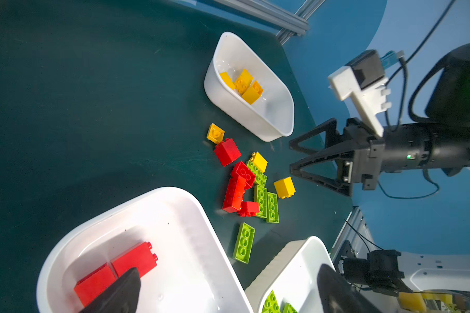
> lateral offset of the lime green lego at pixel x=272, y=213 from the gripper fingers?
10.2 cm to the right
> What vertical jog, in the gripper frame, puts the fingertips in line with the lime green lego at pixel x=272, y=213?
17.6 cm down
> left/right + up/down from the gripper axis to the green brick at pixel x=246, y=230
3.6 cm to the right / 16.6 cm down
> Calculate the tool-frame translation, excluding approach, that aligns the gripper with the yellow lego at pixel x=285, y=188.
13.8 cm to the right / 14.3 cm down
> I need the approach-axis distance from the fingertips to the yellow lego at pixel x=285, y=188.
29.3 cm
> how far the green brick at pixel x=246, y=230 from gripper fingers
25.5 cm
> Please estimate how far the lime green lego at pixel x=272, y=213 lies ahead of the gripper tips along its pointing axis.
24.9 cm
